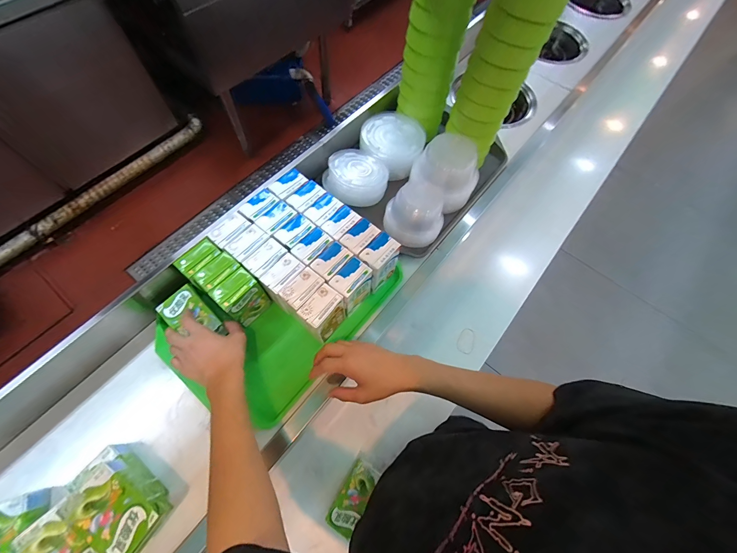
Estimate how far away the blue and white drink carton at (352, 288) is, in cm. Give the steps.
Edge pixels: (355, 257), (349, 313)
True size ≈ 9.9 cm
Size in pixels = √((355 − 349)² + (313 − 257)²) = 56 px
Focal length ≈ 320 px
Distance from the camera = focal length × true size / size in pixels = 320 × 9.9 / 56 = 56.6 cm
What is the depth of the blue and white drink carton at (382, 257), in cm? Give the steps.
Edge pixels: (384, 231), (372, 291)
True size ≈ 10.9 cm
Size in pixels = √((384 − 372)² + (291 − 231)²) = 61 px
Distance from the camera = focal length × true size / size in pixels = 320 × 10.9 / 61 = 57.2 cm
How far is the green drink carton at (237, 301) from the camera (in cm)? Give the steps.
Edge pixels: (225, 279), (258, 316)
True size ≈ 8.6 cm
Size in pixels = √((258 − 225)² + (316 − 279)²) = 50 px
Distance from the camera = focal length × true size / size in pixels = 320 × 8.6 / 50 = 55.0 cm
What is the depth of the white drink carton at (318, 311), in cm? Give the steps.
Edge pixels: (339, 294), (309, 329)
True size ≈ 7.6 cm
Size in pixels = √((339 − 309)² + (329 − 294)²) = 46 px
Distance from the camera = focal length × true size / size in pixels = 320 × 7.6 / 46 = 52.9 cm
